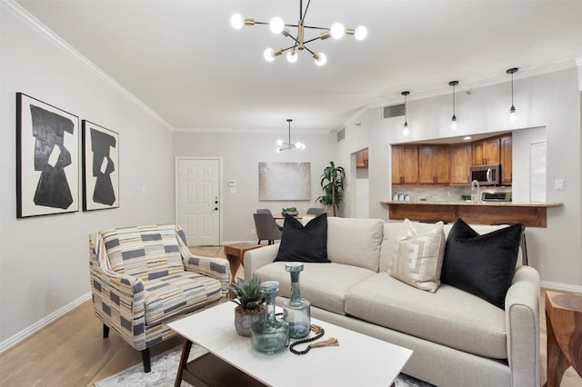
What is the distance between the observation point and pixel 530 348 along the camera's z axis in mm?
1327

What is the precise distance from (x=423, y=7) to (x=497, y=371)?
250 centimetres

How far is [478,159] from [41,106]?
6.30 meters

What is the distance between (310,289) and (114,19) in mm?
2721

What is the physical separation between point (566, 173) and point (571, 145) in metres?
0.33

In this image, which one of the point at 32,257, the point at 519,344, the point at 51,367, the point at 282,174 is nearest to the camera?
the point at 519,344

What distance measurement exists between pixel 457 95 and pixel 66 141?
15.6 feet

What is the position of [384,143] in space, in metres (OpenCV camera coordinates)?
(1.50, -0.81, 4.66)

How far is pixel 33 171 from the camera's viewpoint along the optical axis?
2373mm

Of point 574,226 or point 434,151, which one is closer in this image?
point 574,226

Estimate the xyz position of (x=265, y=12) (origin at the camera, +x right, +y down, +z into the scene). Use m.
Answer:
(-0.21, -1.48, 2.36)

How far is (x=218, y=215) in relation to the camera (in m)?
6.45

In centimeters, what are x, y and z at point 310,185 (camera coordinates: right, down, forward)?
(45, -18, 671)

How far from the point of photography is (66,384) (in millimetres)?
1738

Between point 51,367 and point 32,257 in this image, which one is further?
point 32,257

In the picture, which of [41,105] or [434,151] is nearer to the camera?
[41,105]

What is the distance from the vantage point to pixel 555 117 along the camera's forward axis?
341cm

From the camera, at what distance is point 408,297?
1794mm

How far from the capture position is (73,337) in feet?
7.57

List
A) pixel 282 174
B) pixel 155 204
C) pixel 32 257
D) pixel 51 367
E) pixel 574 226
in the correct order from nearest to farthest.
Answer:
pixel 51 367
pixel 32 257
pixel 574 226
pixel 155 204
pixel 282 174

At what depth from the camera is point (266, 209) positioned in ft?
20.6

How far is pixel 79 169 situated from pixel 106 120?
904 millimetres

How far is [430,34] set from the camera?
2.69m
